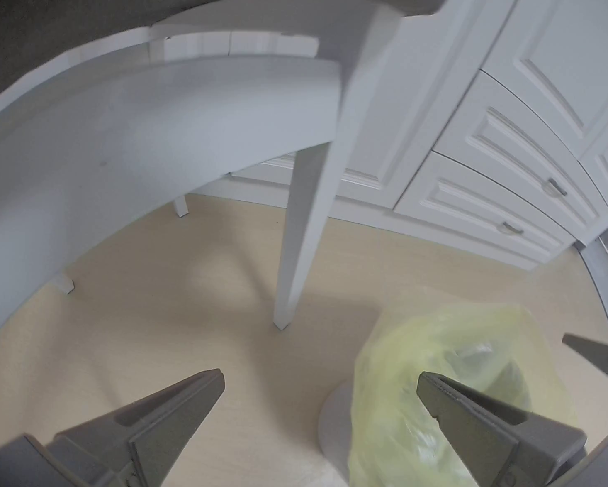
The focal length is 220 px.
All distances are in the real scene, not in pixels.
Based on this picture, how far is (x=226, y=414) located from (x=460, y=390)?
1.169ft

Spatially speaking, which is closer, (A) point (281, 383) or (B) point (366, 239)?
(A) point (281, 383)

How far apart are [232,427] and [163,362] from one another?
16.3 cm

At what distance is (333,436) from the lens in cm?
26.2

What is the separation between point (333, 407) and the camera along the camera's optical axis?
0.293 m

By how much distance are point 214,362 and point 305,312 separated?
19.2cm

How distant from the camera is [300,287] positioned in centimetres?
26.2

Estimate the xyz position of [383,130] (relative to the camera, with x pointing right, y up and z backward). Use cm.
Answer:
(14.8, 21.8, -37.4)

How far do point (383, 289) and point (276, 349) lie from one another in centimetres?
27.6

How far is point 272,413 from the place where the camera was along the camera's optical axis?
0.283 m

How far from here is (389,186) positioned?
472 mm

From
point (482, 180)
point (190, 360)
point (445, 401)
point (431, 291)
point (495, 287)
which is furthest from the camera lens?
point (495, 287)

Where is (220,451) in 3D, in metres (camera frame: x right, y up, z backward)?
(-0.140, -0.317, -0.229)

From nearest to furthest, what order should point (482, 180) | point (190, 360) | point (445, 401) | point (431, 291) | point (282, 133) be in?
point (445, 401) → point (282, 133) → point (190, 360) → point (482, 180) → point (431, 291)

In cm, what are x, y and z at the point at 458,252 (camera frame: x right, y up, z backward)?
(50.9, -1.8, -60.7)

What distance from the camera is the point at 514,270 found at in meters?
0.624

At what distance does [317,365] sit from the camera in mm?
345

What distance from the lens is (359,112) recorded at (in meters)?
0.102

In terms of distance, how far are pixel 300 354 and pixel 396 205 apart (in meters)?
0.411

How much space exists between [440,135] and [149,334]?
0.667m

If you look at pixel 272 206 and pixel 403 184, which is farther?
pixel 272 206

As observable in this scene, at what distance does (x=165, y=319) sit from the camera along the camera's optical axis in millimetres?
348
